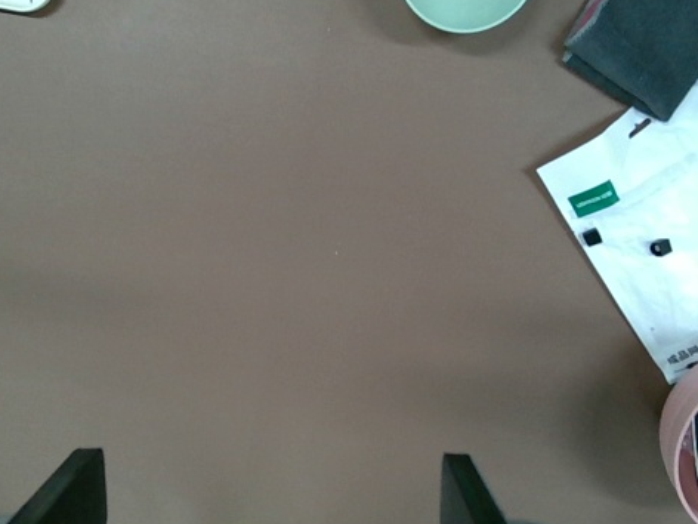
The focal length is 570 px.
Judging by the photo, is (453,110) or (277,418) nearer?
(453,110)

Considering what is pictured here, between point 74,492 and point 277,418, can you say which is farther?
point 277,418

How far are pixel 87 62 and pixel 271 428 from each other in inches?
16.61

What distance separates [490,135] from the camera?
0.55 meters

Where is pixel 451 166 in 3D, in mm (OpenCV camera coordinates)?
(98, -92, 558)

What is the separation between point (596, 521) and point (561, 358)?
19.7 cm

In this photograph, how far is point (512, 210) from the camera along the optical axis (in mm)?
567

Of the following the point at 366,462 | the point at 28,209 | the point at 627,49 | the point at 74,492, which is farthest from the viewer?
the point at 366,462

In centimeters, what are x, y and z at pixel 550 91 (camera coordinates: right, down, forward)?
(18.7, -15.9, 54.1)

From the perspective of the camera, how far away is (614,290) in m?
0.58

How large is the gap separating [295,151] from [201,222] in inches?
4.71

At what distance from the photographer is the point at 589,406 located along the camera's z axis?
0.61 m

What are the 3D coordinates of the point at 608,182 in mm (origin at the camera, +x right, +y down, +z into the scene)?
(243, -74, 549)

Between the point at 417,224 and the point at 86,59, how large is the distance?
1.190ft

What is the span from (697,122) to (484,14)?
0.731ft

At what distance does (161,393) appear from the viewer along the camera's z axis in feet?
2.03

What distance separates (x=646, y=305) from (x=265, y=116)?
0.42m

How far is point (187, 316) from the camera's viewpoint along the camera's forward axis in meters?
0.60

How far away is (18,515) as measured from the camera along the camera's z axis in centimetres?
11.2

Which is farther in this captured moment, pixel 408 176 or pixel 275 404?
pixel 275 404

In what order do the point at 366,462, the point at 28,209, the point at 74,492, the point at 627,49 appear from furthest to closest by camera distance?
1. the point at 366,462
2. the point at 28,209
3. the point at 627,49
4. the point at 74,492

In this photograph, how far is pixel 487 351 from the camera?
0.60 metres

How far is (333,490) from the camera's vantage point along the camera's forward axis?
0.64m
